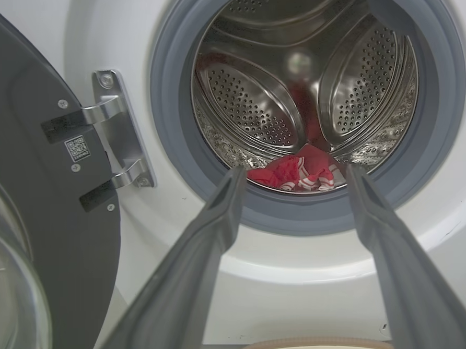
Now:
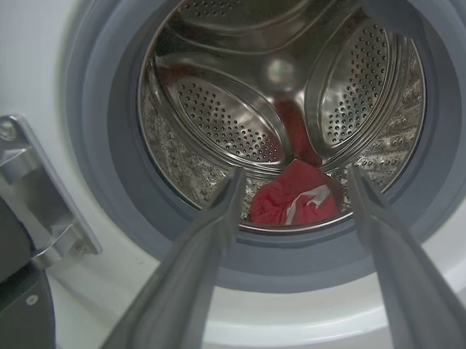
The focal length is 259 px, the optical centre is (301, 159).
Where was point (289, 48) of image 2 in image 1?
[308, 43]
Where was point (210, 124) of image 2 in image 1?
[233, 107]
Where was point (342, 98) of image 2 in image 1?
[353, 91]
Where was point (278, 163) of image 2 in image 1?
[291, 147]
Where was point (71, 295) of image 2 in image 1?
[128, 220]
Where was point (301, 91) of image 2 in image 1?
[316, 82]
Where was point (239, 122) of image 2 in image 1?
[259, 107]
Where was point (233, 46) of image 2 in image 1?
[260, 38]
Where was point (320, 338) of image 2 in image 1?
[320, 280]
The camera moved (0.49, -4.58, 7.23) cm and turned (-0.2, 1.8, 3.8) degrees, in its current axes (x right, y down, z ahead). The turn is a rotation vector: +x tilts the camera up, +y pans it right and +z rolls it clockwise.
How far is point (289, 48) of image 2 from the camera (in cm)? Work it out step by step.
Match in image 1: (308, 43)
Lens distortion: small
With the camera's turn undone = (308, 43) rotated by (0.2, -1.8, -3.8) degrees = (292, 42)
Disparity in y = 42 - 48 = -6 px, too small to triangulate
Estimated depth ≈ 53.2 cm
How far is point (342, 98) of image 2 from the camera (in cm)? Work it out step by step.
Match in image 1: (353, 91)
Lens distortion: small
With the camera's turn undone = (353, 91) rotated by (0.2, -1.8, -3.8) degrees = (340, 87)
Disparity in y = 87 - 98 = -11 px
Pixels from centre = 87 - 159 = -72 px
Depth = (focal length · move down - pixels from centre · move ahead) / disparity = (259 · (-4.58) - (-72) · 7.23) / (-11) = (-1186.22 - (-520.56)) / (-11) = -665.66 / (-11) = 60.5 cm
